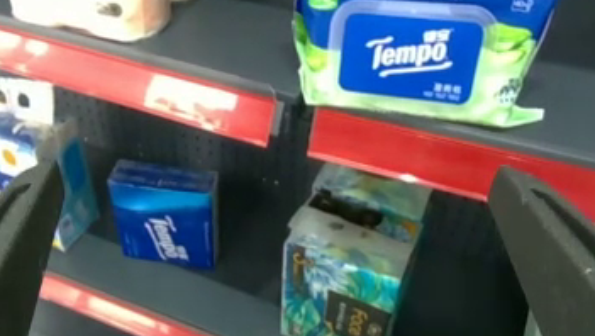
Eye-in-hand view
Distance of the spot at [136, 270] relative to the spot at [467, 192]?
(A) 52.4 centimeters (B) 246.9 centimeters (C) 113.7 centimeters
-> A
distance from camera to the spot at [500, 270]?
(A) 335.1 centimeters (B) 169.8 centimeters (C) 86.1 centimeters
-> C
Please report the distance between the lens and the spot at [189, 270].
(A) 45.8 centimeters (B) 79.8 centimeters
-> B
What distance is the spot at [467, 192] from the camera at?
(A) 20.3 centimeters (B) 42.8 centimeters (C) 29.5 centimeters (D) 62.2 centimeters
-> B
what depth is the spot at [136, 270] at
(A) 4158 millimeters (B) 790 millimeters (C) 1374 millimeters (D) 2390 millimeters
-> B
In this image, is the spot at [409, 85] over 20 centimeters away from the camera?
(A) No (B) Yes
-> B
